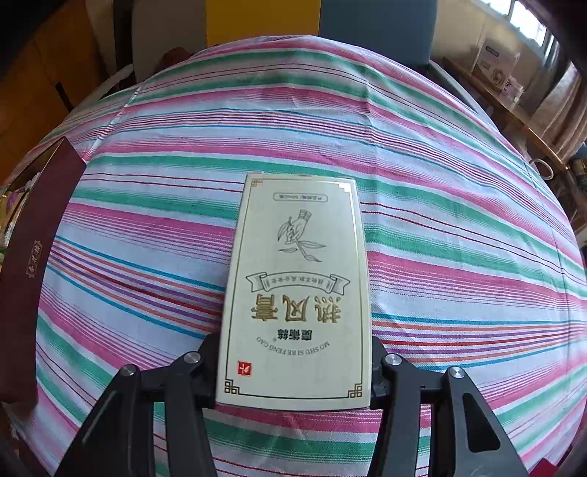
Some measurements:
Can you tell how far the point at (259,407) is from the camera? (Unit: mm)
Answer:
Approximately 61 mm.
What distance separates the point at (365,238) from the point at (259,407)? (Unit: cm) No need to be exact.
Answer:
Approximately 12 cm.
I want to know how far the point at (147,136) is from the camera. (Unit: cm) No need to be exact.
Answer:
Approximately 18 cm.
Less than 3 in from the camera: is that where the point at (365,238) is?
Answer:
No.
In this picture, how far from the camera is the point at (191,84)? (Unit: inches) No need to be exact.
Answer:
Approximately 8 in.
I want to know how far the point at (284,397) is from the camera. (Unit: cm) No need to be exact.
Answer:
Approximately 6 cm.
